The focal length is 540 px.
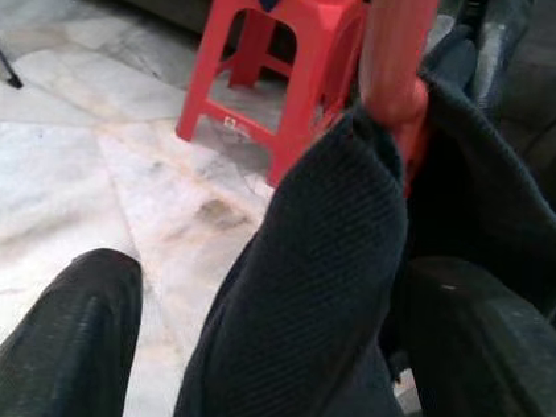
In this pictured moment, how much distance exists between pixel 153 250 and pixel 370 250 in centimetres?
95.8

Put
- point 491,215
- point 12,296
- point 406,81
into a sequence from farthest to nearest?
point 12,296 > point 491,215 > point 406,81

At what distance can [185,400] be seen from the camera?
3.46 inches

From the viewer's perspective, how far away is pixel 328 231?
7.9cm

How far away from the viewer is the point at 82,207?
1014 mm

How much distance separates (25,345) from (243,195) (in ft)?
3.67

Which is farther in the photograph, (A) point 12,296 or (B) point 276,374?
(A) point 12,296

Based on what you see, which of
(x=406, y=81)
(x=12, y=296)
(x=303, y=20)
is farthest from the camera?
(x=303, y=20)

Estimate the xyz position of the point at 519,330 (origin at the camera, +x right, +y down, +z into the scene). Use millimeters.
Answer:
(30, 16, 69)

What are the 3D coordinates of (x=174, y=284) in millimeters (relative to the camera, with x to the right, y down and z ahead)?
(-191, 140, 964)

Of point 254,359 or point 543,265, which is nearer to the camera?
point 254,359

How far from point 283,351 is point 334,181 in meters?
0.03

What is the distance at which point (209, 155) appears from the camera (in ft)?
4.06

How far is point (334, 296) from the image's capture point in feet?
0.27

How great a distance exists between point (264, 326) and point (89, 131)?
3.860 feet

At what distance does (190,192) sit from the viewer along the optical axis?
1.14 meters

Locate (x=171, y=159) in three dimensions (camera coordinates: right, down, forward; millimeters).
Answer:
(-242, -111, 1188)

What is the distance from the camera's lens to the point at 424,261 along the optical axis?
95 mm

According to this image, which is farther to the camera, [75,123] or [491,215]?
[75,123]

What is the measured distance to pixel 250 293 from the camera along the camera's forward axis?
0.273 feet

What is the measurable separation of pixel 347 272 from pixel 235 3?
109.1 centimetres

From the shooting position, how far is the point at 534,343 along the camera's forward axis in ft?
0.22
